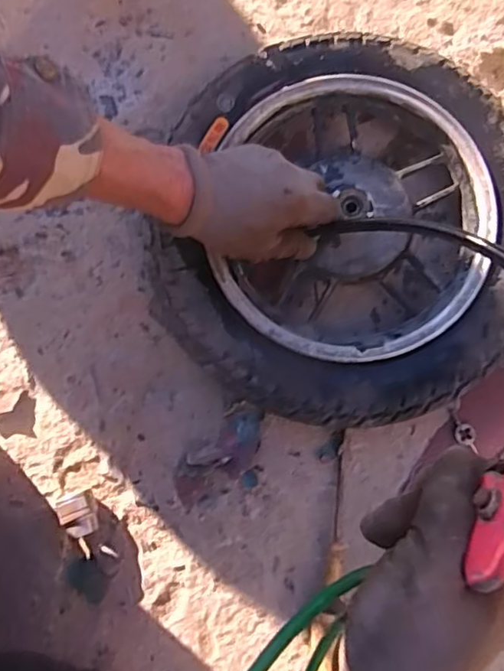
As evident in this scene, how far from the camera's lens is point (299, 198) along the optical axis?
425 millimetres

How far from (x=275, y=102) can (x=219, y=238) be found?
0.179 meters

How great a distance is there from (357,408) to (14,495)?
0.321 meters

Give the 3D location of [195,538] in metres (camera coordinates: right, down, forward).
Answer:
(-0.048, 0.181, 0.546)

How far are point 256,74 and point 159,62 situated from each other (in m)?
0.135

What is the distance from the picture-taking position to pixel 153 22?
1.966 feet

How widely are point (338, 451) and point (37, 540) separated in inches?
11.02

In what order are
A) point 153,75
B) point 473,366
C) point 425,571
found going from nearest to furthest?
1. point 425,571
2. point 473,366
3. point 153,75

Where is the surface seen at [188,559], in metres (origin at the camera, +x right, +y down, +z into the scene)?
(-0.055, 0.199, 0.544)

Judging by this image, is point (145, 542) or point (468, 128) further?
point (145, 542)

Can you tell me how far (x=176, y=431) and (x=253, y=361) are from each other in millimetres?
112

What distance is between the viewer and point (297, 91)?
1.698 feet

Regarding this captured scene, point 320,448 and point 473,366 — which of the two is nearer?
point 473,366

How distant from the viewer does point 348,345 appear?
0.502 meters

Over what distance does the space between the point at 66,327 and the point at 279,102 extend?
30.1 centimetres

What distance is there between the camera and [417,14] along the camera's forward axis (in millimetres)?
571

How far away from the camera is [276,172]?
0.426 m

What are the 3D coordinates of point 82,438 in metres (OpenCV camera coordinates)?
(-0.156, 0.093, 0.565)

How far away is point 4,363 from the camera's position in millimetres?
578

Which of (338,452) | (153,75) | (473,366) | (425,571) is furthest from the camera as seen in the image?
(153,75)

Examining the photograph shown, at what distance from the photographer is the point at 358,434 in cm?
54.3

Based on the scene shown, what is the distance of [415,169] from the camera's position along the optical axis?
0.526 metres
